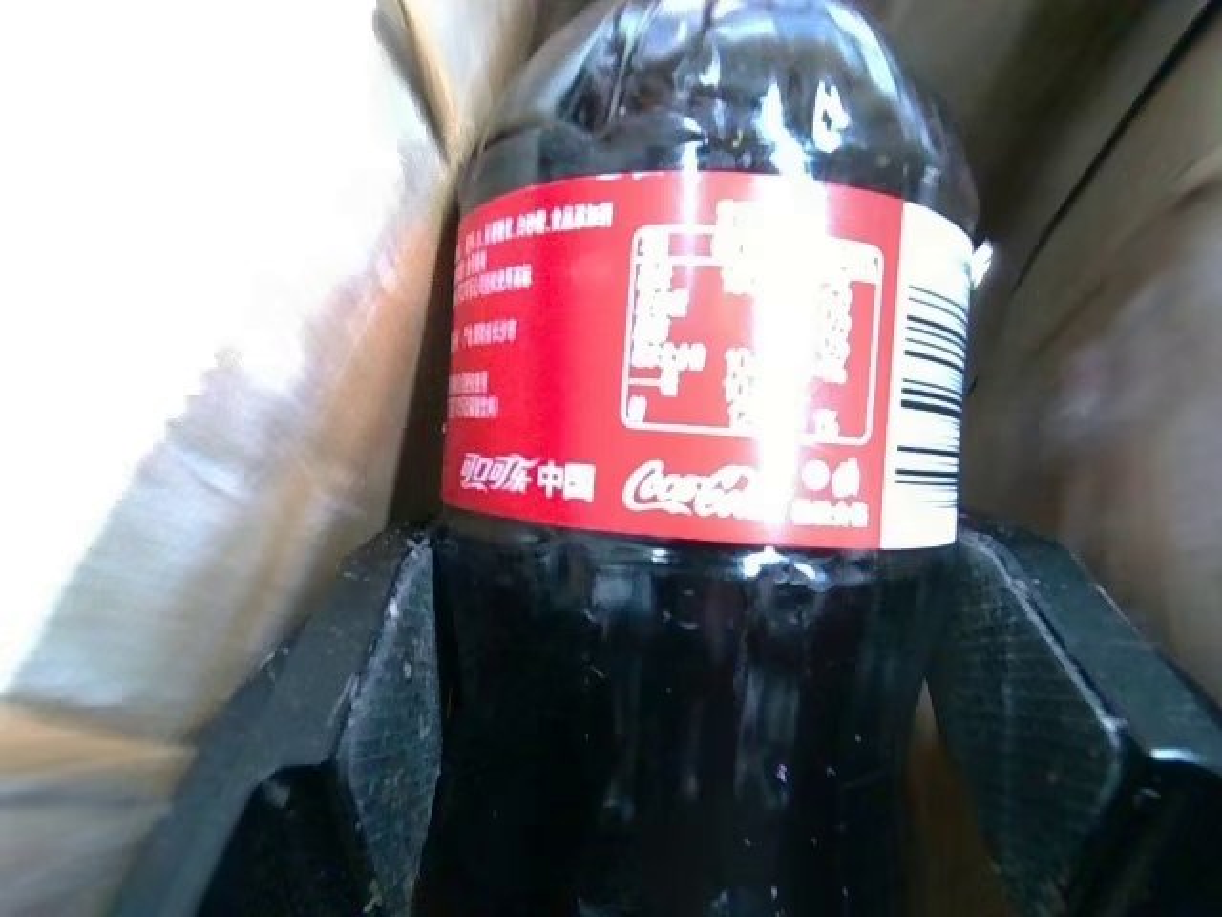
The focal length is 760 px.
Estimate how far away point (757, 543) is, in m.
0.066
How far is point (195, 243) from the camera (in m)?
0.062
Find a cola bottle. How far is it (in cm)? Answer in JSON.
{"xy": [718, 201], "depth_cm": 6.8}
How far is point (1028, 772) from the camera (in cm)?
6.8
